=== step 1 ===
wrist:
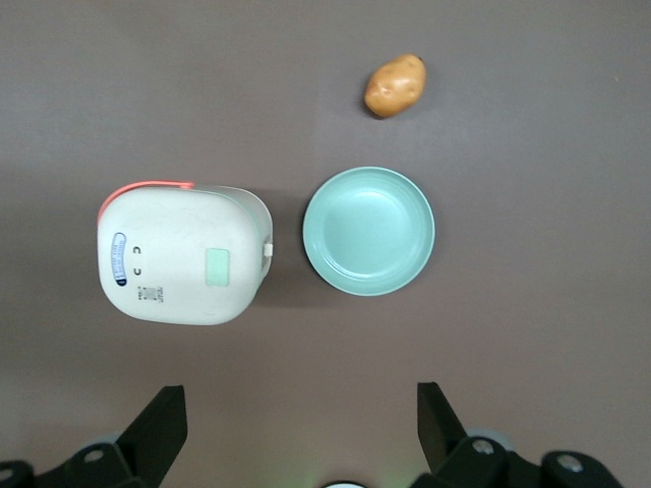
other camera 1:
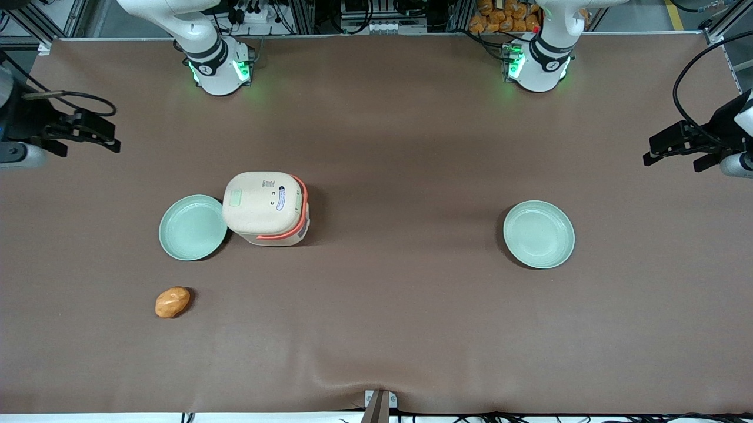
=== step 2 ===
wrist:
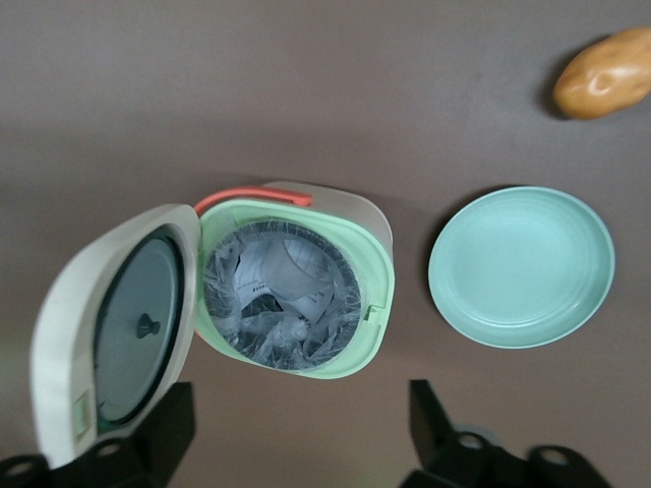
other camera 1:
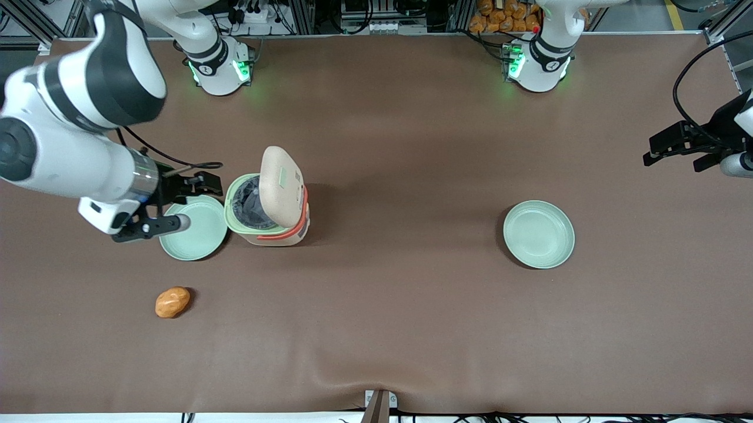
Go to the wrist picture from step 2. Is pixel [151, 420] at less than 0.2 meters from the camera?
Yes
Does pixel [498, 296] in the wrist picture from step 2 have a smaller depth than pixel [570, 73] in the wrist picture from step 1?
Yes
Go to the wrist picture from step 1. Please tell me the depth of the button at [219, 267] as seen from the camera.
0.449 meters
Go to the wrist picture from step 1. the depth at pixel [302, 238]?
0.629 meters
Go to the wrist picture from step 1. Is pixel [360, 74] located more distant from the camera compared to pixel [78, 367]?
No
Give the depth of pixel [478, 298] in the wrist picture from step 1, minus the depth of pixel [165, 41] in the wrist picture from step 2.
0.179 meters
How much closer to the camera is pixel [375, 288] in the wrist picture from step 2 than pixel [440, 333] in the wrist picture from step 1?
0.334 meters
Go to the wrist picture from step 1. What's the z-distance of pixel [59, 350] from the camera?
0.681 meters
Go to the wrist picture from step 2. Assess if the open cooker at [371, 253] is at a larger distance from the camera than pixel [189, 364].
No
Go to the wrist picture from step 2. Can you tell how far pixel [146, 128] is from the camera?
0.497 meters
